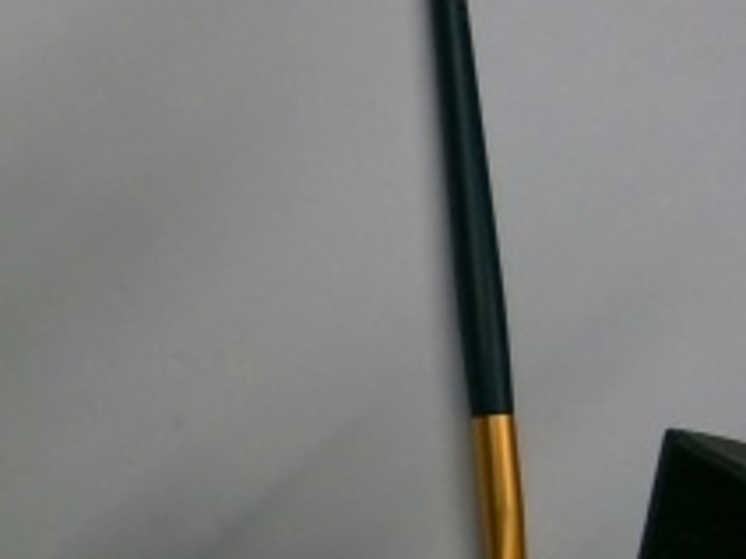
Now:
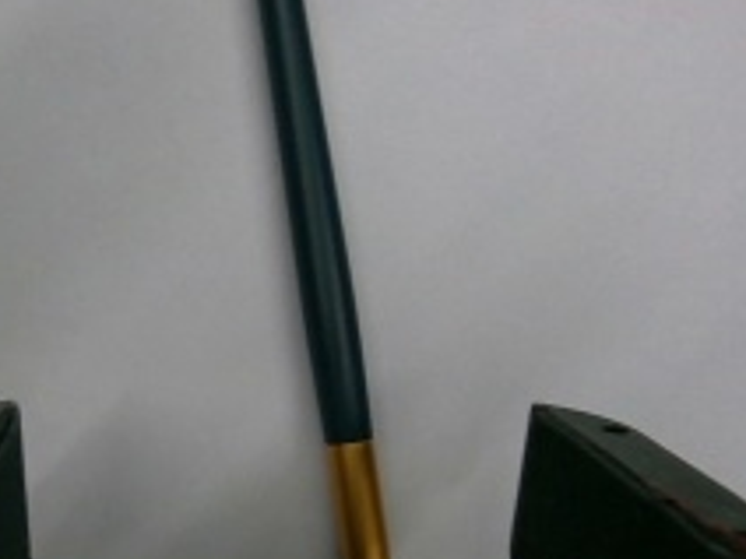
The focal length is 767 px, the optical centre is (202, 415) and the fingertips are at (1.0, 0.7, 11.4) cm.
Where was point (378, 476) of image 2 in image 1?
[517, 447]
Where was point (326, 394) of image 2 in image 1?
[474, 371]
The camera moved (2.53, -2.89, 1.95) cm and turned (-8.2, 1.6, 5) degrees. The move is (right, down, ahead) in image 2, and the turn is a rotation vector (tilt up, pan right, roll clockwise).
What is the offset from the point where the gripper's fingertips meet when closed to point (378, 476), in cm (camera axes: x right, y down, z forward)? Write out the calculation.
In image 1: (517, 447)
Lens distortion: small
Without the rotation = (517, 447) rotated by (8.2, -1.6, -5) degrees = (491, 311)
Disparity in y = 311 − 476 = -165 px
Pixels from centre = 311 − 415 = -104 px
Depth = (focal length × move down − pixels from centre × move ahead) / disparity = (767 × (-2.89) − (-104) × 1.95) / (-165) = (-2216.63 − (-202.8)) / (-165) = -2013.83 / (-165) = 12.2 cm
Right of the camera = (x − centre x) × depth / focal length = (378 − 202) × 12.2 / 767 = 2.8 cm
Down from the camera = (y − centre y) × depth / focal length = (476 − 415) × 12.2 / 767 = 1.0 cm
Offset = (right, down, depth) − fingertips = (2.8, 1.0, 12.2) − (1.0, 0.7, 11.4) = (1.8, 0.3, 0.8) cm
Would closing now pinch that exact spot? maybe
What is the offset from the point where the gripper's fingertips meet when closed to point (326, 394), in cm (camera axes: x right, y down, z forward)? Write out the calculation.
In image 1: (474, 371)
Lens distortion: small
Without the rotation = (474, 371) rotated by (8.2, -1.6, -5) degrees = (446, 237)
Disparity in y = 237 − 394 = -157 px
Pixels from centre = 237 − 415 = -178 px
Depth = (focal length × move down − pixels from centre × move ahead) / disparity = (767 × (-2.89) − (-178) × 1.95) / (-157) = (-2216.63 − (-347.1)) / (-157) = -1869.53 / (-157) = 11.9 cm
Right of the camera = (x − centre x) × depth / focal length = (326 − 202) × 11.9 / 767 = 1.9 cm
Down from the camera = (y − centre y) × depth / focal length = (394 − 415) × 11.9 / 767 = -0.3 cm
Offset = (right, down, depth) − fingertips = (1.9, -0.3, 11.9) − (1.0, 0.7, 11.4) = (0.9, -1.0, 0.5) cm
Would closing now pinch that exact spot? maybe
